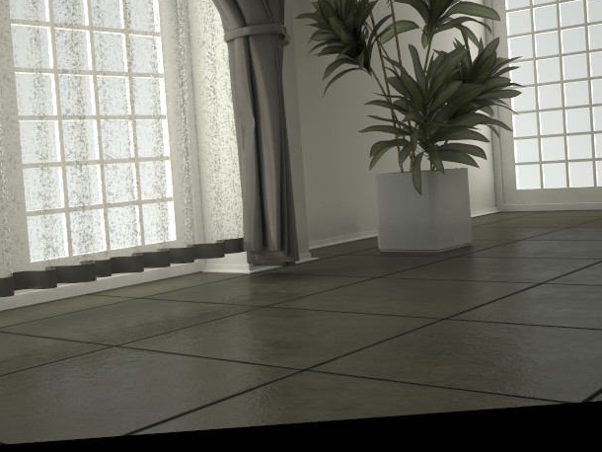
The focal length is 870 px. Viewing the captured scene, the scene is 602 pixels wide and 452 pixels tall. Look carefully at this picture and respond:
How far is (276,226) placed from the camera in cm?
316

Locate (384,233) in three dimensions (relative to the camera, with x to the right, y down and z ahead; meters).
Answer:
(0.38, 0.03, 3.96)

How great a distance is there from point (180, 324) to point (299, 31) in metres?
2.25

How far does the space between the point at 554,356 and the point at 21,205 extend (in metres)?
1.69

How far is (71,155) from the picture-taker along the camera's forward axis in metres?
2.76

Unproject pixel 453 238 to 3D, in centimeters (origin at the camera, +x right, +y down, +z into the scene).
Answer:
(68, 5, 389)

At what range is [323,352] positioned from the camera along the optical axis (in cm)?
198

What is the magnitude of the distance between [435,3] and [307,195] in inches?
43.6

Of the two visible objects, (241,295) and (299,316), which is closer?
(299,316)

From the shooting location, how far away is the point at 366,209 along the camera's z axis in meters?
4.75

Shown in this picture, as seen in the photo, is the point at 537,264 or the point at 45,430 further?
the point at 537,264

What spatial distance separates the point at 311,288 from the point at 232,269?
701mm

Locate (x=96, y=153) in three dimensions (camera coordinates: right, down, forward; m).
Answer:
(-0.68, -0.24, 2.88)

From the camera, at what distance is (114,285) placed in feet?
10.9

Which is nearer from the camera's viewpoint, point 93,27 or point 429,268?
point 93,27

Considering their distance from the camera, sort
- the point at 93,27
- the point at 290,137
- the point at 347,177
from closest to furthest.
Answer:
the point at 93,27, the point at 290,137, the point at 347,177

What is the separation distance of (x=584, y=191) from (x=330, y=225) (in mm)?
1990

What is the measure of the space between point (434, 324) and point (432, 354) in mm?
340

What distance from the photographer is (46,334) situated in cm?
245

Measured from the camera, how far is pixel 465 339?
6.61 ft

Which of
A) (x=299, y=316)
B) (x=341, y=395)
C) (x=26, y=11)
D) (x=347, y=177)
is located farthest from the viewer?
(x=347, y=177)

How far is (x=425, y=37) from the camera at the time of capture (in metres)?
4.42

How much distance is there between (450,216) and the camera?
388 centimetres
